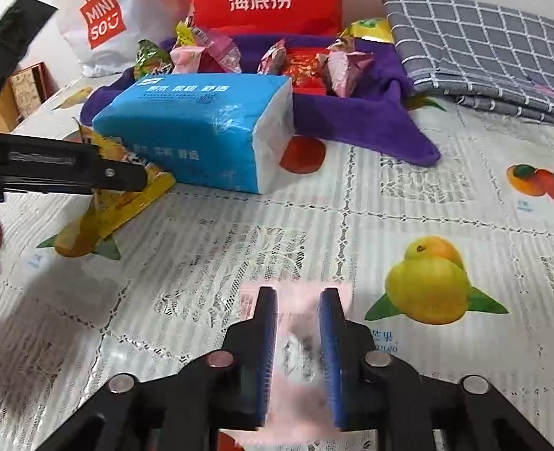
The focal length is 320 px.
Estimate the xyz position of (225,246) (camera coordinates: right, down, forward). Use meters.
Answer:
(-0.033, 0.013, 0.202)

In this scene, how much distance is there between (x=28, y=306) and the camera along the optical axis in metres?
0.173

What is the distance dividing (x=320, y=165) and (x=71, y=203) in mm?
221

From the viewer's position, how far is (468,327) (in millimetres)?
146

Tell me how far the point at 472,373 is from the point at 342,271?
0.311 ft

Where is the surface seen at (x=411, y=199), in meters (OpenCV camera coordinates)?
(0.098, -0.019, 0.219)

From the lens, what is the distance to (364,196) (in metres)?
0.223

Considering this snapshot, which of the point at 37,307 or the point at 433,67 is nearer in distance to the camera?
the point at 37,307

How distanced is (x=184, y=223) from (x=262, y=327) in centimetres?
14.0

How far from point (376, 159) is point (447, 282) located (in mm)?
121

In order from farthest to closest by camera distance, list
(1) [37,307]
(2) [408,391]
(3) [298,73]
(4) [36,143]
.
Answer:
(3) [298,73], (1) [37,307], (4) [36,143], (2) [408,391]

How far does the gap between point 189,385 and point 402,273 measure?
0.144 metres

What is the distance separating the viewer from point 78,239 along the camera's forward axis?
0.212 metres

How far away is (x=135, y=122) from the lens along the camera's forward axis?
0.220m

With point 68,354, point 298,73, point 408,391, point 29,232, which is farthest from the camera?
point 298,73

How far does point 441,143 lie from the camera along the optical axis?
0.855 ft

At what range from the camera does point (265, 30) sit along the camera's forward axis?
0.413 metres

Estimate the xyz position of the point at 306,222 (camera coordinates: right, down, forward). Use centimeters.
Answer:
(2.0, -0.2, 21.0)

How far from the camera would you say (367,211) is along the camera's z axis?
0.213m

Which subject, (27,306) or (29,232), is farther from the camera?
(29,232)

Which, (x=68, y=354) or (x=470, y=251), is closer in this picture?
(x=68, y=354)

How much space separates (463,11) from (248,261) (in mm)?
492

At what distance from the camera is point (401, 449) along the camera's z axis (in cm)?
4.7
